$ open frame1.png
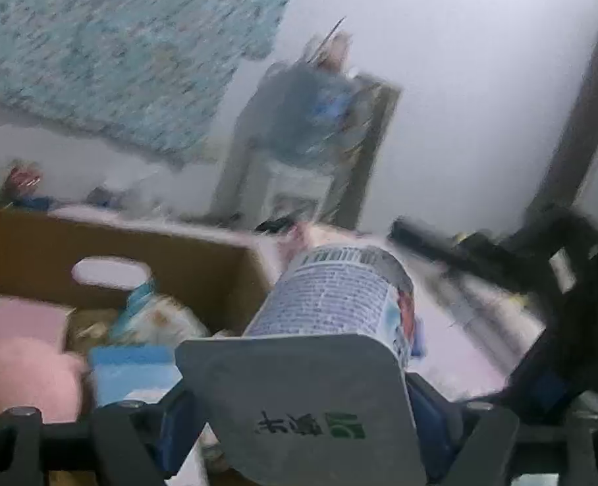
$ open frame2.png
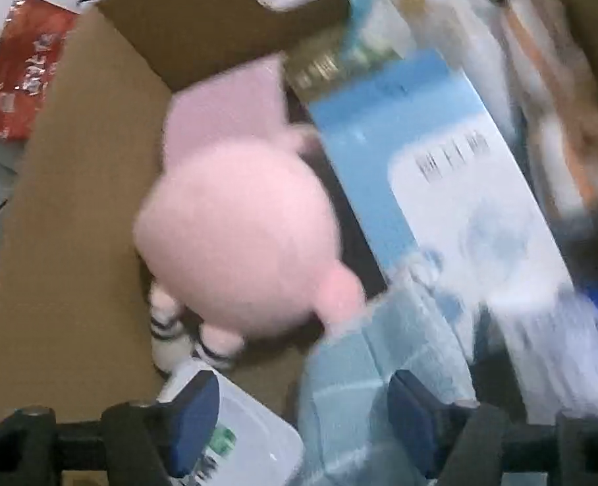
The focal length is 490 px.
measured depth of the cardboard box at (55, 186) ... 21.7 centimetres.
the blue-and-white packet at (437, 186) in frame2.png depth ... 18.4 centimetres.
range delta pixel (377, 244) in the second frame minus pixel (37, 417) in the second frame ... 9.8 centimetres.
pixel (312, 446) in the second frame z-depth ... 14.7 centimetres.
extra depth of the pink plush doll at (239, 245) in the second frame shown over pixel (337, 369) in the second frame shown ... 4.5 centimetres.
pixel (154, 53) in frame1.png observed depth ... 177.0 centimetres.
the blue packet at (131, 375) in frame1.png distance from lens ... 34.3 centimetres.
